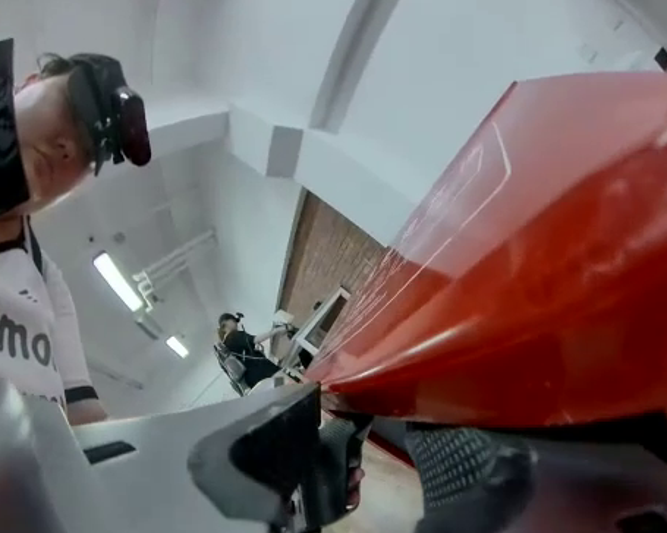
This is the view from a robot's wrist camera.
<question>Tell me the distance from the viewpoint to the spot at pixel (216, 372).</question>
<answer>About 471.9 centimeters from the camera.</answer>
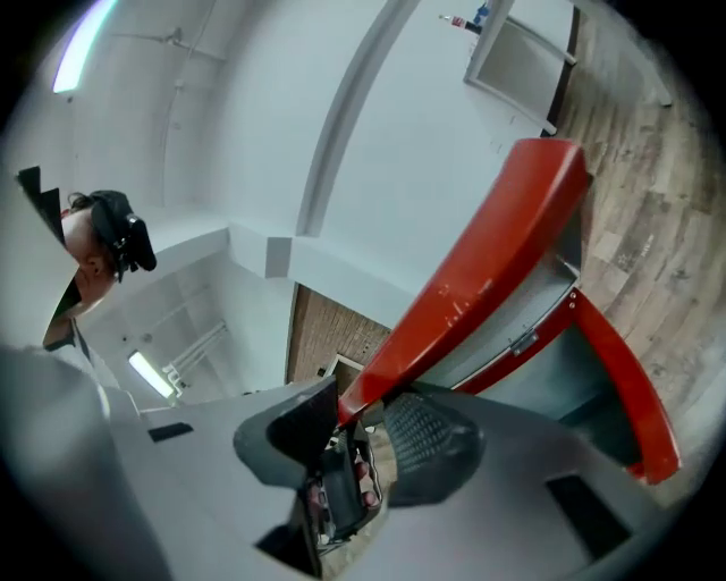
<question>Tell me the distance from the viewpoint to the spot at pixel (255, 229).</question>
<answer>About 124.7 centimeters from the camera.</answer>
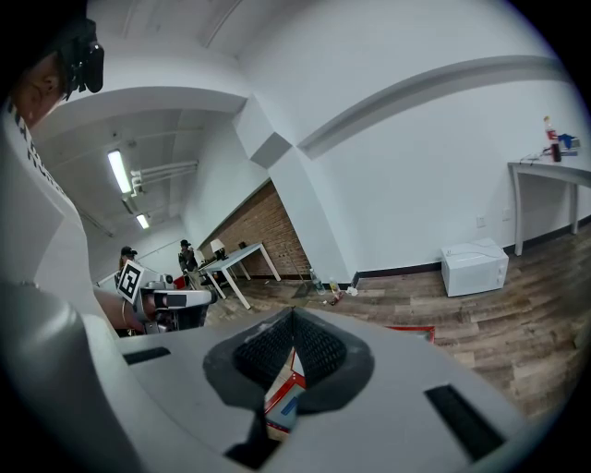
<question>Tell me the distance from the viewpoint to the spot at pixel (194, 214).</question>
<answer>About 330.0 centimeters from the camera.</answer>
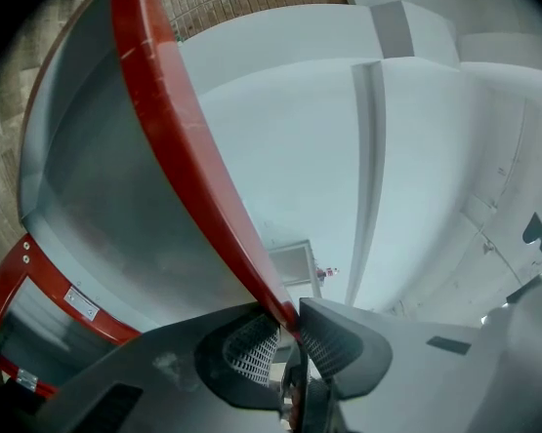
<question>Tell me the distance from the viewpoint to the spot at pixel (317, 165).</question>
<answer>About 114.9 centimeters from the camera.</answer>
